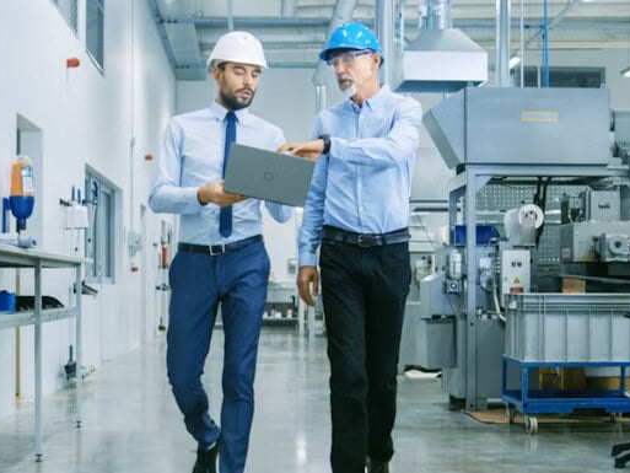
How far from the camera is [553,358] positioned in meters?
4.67

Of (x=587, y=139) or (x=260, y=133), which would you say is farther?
(x=587, y=139)

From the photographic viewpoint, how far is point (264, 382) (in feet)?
21.8

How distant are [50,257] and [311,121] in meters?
12.0

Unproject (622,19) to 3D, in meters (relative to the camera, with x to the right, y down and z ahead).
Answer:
(4.75, -3.36, 13.66)

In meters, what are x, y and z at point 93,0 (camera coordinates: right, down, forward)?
(-2.06, -2.19, 8.13)

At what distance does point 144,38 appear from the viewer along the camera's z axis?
10.8 meters

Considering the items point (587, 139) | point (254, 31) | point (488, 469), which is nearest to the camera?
point (488, 469)

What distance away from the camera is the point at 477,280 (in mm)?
5278

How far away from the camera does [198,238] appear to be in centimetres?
274

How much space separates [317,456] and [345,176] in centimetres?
153

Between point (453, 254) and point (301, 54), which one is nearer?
point (453, 254)

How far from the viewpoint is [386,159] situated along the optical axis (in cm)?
269

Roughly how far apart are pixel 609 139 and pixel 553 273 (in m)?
0.92

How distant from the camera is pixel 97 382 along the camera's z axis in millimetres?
6689

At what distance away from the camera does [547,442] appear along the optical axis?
14.0 feet

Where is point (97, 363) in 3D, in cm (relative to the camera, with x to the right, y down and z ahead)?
(-196, 114, 788)

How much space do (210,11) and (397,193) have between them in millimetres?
10792

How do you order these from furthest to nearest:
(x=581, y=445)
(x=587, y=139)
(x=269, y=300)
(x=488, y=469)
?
(x=269, y=300) → (x=587, y=139) → (x=581, y=445) → (x=488, y=469)

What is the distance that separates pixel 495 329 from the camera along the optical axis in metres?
5.24

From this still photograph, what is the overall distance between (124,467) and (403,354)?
3870mm

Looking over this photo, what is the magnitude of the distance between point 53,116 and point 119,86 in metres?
3.05

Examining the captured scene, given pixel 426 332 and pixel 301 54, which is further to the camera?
pixel 301 54
